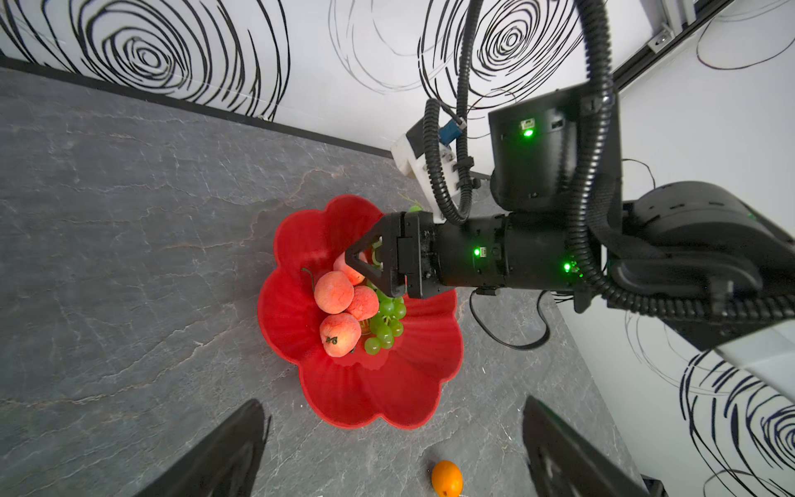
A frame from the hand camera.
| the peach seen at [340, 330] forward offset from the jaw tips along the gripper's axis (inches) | 6.2 |
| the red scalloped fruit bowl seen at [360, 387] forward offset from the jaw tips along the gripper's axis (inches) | 5.5 |
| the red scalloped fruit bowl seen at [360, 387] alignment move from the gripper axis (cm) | 3.5 left; 16.4 down |
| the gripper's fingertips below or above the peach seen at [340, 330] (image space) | below |
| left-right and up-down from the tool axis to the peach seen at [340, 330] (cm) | 5.4 left; 10.9 down |
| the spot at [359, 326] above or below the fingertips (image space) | above |
